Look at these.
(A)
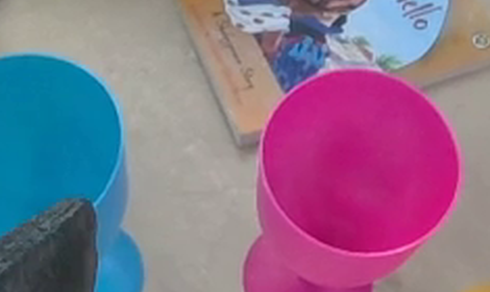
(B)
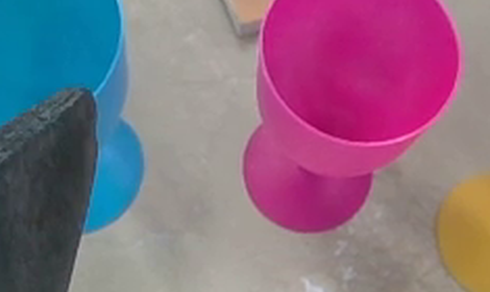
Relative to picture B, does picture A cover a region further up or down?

Up.

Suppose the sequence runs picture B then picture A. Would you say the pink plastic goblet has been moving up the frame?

No.

